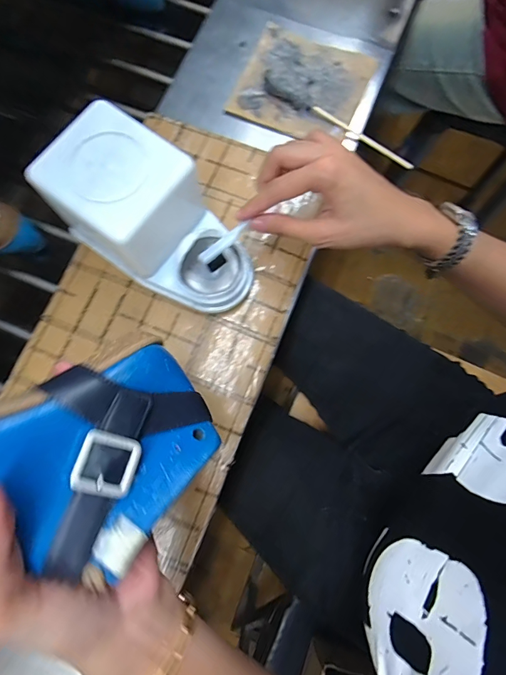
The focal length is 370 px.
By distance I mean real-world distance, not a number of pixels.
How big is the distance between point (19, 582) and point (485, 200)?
61.02 inches

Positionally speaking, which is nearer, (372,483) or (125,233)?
(125,233)

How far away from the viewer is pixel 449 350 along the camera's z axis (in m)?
1.217

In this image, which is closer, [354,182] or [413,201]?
[354,182]

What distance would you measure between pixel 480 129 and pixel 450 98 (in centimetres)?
10.7

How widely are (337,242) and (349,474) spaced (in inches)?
10.82

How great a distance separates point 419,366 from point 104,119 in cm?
43.4

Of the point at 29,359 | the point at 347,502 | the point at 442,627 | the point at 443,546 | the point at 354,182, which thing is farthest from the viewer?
the point at 347,502

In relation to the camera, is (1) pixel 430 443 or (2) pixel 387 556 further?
(1) pixel 430 443

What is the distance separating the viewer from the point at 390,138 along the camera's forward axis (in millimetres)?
1266

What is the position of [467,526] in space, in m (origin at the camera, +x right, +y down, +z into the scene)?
(0.123, 0.108, 0.213)

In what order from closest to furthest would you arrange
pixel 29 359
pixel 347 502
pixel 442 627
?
pixel 442 627 < pixel 29 359 < pixel 347 502

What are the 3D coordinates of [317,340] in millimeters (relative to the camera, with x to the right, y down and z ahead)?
(83, 4, 483)

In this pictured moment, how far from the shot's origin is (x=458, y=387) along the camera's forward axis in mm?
460

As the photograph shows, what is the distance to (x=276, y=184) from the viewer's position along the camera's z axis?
0.303 meters

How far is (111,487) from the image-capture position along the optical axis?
7.29 inches

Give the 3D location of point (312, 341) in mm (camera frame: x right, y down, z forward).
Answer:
(78, 5, 485)

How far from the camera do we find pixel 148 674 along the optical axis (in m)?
0.209

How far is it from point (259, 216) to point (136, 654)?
311mm

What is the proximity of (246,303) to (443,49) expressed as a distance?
0.581 metres

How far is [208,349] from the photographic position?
0.376 meters

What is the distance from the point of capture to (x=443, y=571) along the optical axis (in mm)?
206

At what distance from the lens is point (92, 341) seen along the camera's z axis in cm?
37.7
